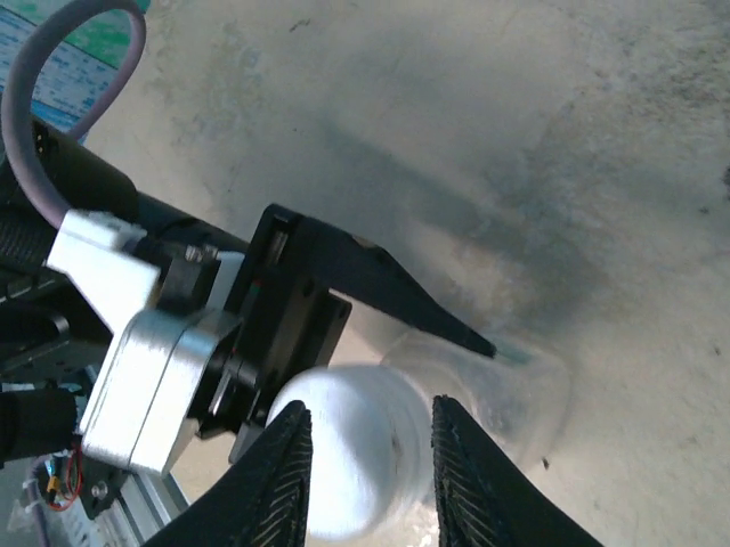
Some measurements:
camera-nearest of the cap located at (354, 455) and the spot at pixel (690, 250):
the cap located at (354, 455)
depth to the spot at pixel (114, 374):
11.4 centimetres
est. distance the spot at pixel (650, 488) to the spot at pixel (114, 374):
22.6 centimetres
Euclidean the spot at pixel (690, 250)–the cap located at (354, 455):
19.9 centimetres
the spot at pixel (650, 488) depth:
20.2 centimetres
